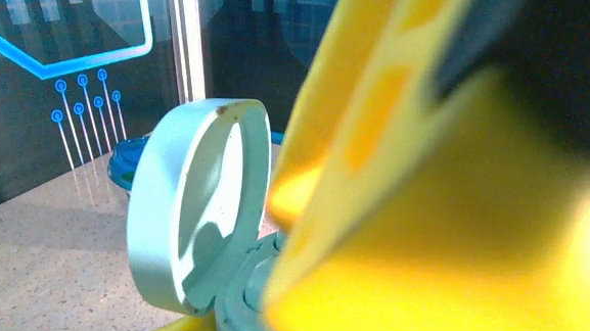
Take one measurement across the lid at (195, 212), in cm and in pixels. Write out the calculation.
Actual span ≈ 3.7 cm
Edges: (180, 311), (213, 99)
Span in pixels = √((213 - 180)² + (311 - 99)²) = 215 px
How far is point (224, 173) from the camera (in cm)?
9.5
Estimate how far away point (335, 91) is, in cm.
8.0
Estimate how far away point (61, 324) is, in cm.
35.5
